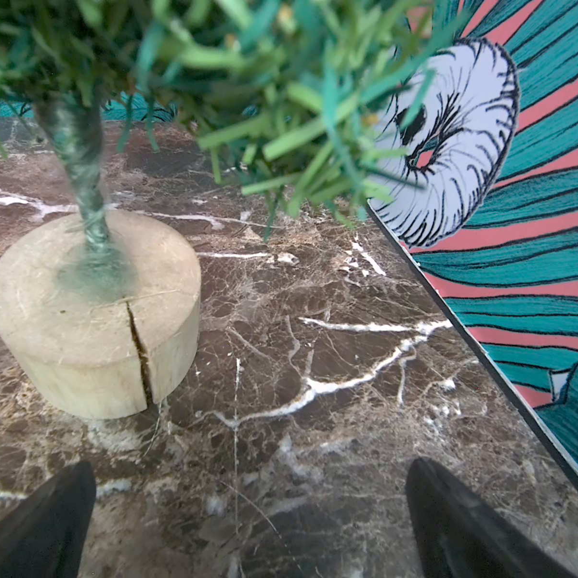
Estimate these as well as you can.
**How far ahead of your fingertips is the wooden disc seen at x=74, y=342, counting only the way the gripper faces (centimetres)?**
4.8cm

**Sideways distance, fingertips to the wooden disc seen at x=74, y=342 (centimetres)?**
Left 7.1cm

